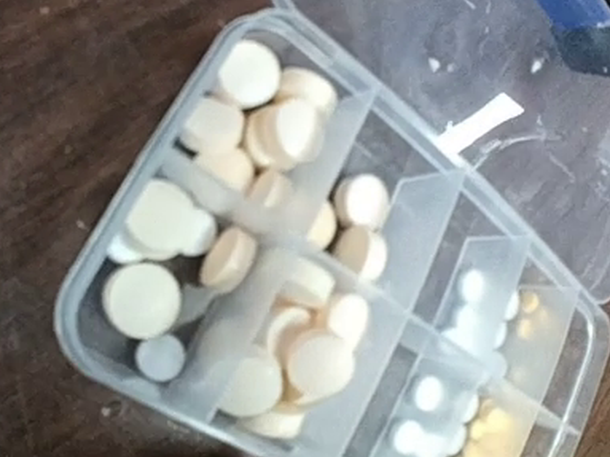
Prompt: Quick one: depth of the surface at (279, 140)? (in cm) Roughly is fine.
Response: Around 9 cm.

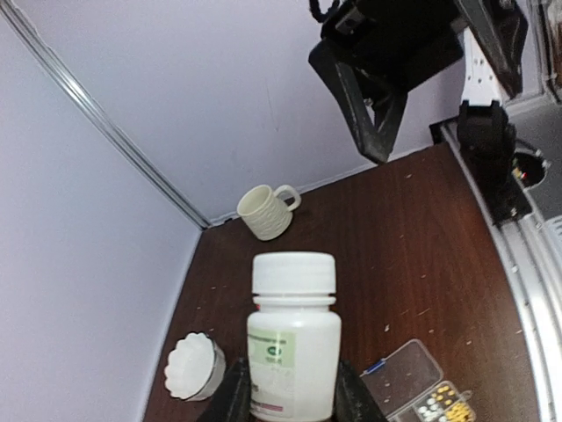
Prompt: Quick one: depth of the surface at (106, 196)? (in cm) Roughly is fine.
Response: Around 64 cm.

